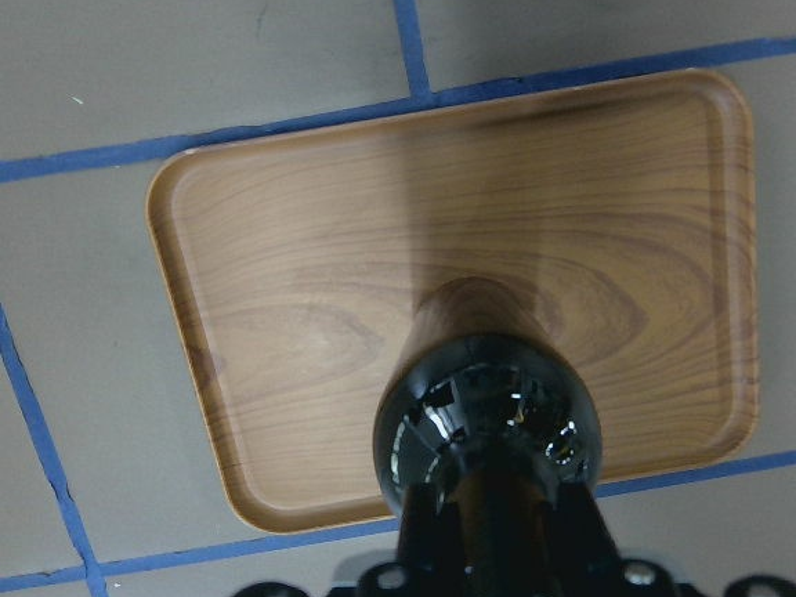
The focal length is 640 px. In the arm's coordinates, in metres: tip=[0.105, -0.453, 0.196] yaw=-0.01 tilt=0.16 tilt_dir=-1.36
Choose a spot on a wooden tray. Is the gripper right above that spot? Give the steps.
Wooden tray: pixel (600, 198)
Where the gripper would land: (455, 304)
Gap right in the image ≈ 0.077 m
Gap up in the image ≈ 0.057 m
Image right, in the arm's axes = (cos(yaw), sin(yaw)) = (cos(-0.01), sin(-0.01)) = (1.000, -0.010)
Image up, in the arm's axes = (-sin(yaw), cos(yaw)) = (0.010, 1.000)
Move = gap right × image right + gap up × image up = 0.077 × (1.000, -0.010) + 0.057 × (0.010, 1.000) = (0.078, 0.056) m
Goal = tip + move = (0.105, -0.453) + (0.078, 0.056) = (0.183, -0.397) m
Distance to move = √(0.078² + 0.056²) = 0.096 m
Lined up (within 0.02 m)? 0.096 ≥ 0.02, so no
